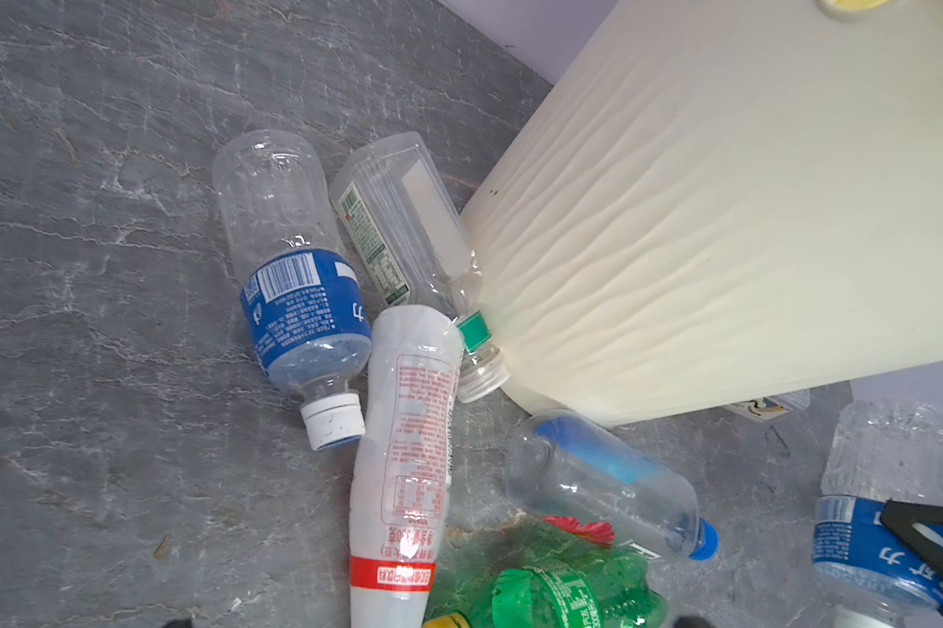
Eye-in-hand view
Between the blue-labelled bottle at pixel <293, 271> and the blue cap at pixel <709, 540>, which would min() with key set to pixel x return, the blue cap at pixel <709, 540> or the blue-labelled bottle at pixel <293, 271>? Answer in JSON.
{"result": "the blue-labelled bottle"}
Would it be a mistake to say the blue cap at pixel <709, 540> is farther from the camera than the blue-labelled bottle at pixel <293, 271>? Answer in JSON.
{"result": "no"}
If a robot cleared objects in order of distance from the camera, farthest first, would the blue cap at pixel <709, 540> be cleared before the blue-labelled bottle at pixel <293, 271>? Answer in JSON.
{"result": "yes"}
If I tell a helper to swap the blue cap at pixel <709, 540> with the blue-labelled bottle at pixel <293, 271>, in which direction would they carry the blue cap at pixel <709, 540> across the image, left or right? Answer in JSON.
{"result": "left"}
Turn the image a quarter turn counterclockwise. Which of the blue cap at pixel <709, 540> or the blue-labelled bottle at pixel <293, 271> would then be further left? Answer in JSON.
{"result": "the blue-labelled bottle"}
